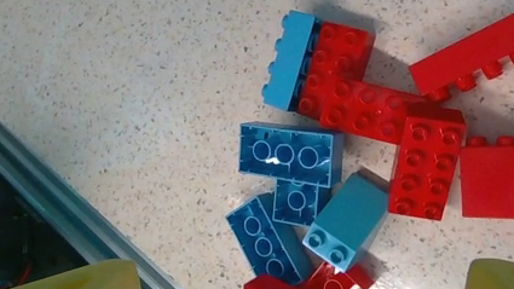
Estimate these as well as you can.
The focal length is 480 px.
If the hand keeps moving straight where it points, how far until the fingertips are level with the loose bricks at column 390, row 139? (in m) A rough figure will do. Number only. Answer: 0.17
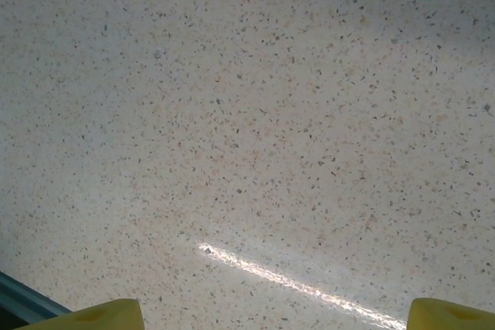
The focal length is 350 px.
If the hand keeps moving straight where it points, how far until the fingertips are level with the metal rail at column 39, row 303? (in m) A rough figure will do. Number only. Answer: 0.23
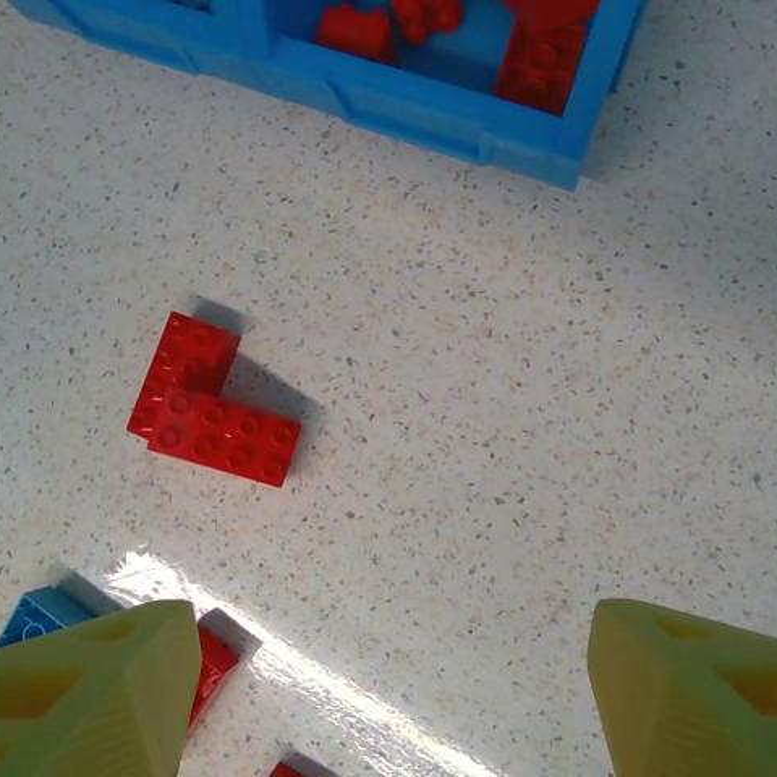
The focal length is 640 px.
If the hand keeps moving straight where it points, how far until the fingertips are level with the red L-piece at column 209, row 405? (in m) A rough figure will do. Number only. Answer: 0.19
